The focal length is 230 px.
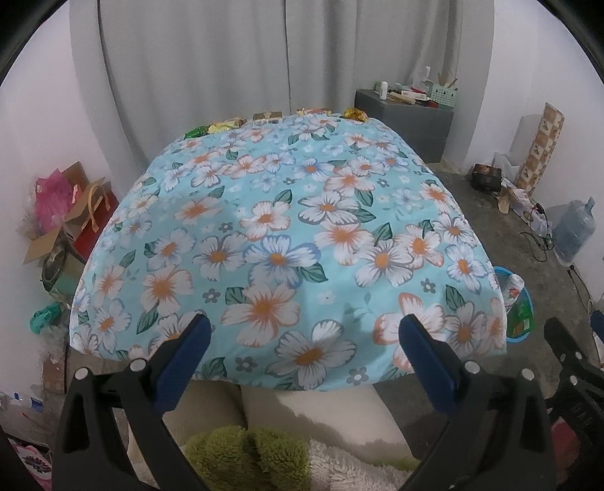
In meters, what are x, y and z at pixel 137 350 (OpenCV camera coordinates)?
(-0.145, 0.086, 0.154)

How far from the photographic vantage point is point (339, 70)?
2.805 ft

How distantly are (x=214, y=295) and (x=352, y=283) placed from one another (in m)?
0.118

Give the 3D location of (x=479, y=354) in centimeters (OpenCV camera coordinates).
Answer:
(16.9, 9.6, 15.8)

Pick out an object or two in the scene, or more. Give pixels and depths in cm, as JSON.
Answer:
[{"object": "blue floral cloth", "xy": [287, 234], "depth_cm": 23.0}]

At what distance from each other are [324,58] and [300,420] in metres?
1.220

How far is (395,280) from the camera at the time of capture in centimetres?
19.0

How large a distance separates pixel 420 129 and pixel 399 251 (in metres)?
1.174

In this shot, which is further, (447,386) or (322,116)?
(322,116)

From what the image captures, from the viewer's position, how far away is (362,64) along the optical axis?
2.976 ft

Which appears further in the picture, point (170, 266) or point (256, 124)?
point (256, 124)

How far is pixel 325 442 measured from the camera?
0.520ft

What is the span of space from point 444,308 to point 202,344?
186mm

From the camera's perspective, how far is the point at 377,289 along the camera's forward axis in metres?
0.186

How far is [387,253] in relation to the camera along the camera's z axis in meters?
0.210

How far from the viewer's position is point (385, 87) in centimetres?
88.4

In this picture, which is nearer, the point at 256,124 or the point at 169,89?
the point at 256,124

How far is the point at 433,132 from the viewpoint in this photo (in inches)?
40.65
